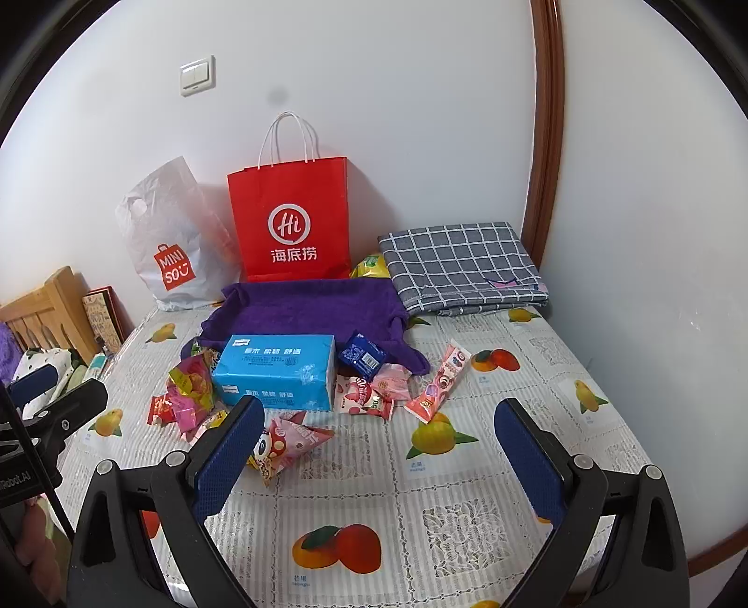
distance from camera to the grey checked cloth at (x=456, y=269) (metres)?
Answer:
~0.590m
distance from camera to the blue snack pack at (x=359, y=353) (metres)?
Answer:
~0.378m
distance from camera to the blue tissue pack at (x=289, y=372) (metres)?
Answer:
~0.324m
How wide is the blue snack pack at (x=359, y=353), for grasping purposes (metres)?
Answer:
~0.056m
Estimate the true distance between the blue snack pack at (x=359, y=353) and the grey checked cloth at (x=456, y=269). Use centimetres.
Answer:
~32.1cm
